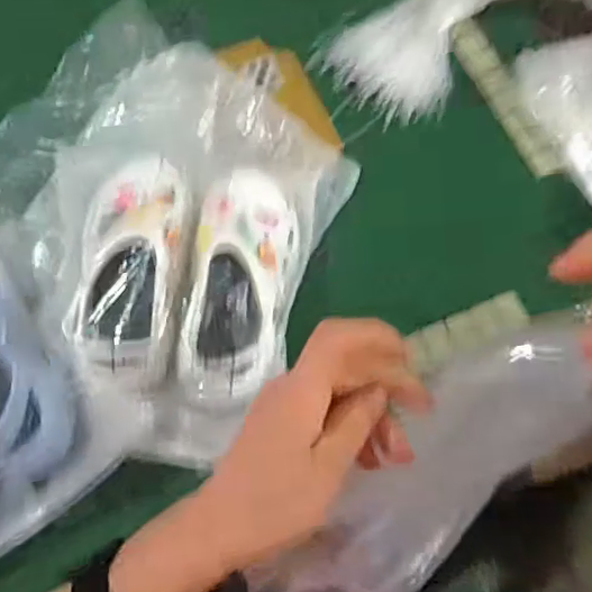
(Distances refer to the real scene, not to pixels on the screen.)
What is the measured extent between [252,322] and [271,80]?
1.202 ft

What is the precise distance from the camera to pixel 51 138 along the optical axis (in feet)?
2.364

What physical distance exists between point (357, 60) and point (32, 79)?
18.16 inches

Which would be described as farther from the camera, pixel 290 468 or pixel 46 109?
pixel 46 109

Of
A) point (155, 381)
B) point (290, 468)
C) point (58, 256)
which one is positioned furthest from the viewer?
point (58, 256)

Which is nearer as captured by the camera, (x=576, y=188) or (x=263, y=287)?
(x=263, y=287)

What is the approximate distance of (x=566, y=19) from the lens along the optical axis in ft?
3.013

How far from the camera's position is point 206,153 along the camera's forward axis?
71.6 centimetres

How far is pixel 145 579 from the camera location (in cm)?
29.8

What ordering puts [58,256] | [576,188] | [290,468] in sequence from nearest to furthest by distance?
1. [290,468]
2. [58,256]
3. [576,188]

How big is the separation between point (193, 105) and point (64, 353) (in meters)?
0.297

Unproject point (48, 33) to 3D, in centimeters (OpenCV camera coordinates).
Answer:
(-37.1, -39.4, 96.2)

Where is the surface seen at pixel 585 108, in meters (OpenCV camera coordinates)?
(0.359, -0.236, 0.857)

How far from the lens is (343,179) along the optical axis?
0.803 metres

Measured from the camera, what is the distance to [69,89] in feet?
2.368

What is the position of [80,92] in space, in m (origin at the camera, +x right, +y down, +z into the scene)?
(-0.242, -0.228, 0.723)

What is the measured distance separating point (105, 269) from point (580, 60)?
64.6 cm

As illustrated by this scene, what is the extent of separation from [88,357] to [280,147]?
0.322 metres

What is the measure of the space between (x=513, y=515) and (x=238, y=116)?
75.8cm

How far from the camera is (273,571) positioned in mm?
435

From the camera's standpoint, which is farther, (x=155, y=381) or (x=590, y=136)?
(x=590, y=136)

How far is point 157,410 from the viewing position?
618 mm

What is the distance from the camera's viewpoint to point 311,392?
0.972 ft
